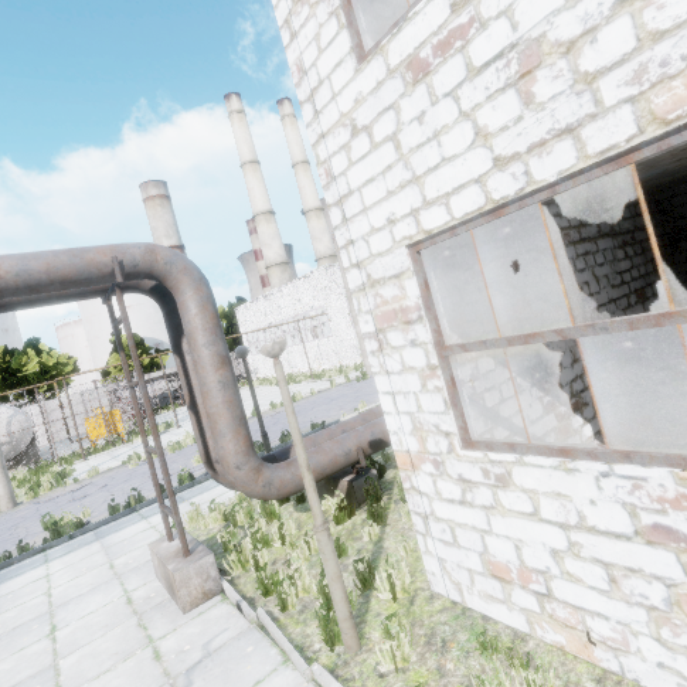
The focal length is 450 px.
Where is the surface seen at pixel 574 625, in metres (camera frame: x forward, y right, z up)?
(3.98, 2.00, -2.41)

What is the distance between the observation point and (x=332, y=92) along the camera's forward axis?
4.79 metres

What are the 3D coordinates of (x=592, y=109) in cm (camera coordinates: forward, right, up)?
(276, 164, 154)

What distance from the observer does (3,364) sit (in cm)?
4355

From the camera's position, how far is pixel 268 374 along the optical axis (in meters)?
45.3

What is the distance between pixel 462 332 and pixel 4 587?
1057 centimetres

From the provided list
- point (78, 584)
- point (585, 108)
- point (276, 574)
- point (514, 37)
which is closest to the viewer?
point (585, 108)

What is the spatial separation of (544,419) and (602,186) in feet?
13.0

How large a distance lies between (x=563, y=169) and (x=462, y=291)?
3.07m

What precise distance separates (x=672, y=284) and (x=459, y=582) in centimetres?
900

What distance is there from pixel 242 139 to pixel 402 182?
5420 cm

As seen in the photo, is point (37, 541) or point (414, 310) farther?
point (37, 541)

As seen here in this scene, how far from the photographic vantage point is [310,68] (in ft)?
16.3

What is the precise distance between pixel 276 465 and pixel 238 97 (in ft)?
182

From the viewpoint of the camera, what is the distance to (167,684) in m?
5.42

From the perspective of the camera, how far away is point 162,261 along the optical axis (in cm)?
707

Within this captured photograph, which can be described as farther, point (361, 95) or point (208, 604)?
point (208, 604)

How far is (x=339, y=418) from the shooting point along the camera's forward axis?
56.4 ft

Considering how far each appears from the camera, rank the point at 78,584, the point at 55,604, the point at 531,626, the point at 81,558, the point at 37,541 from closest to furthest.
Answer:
the point at 531,626, the point at 55,604, the point at 78,584, the point at 81,558, the point at 37,541

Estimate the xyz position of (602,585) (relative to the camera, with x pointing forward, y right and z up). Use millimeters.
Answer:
(3646, 2080, -1915)

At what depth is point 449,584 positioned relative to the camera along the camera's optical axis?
5245 mm

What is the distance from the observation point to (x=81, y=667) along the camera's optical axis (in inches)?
246

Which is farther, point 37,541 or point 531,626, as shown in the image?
point 37,541
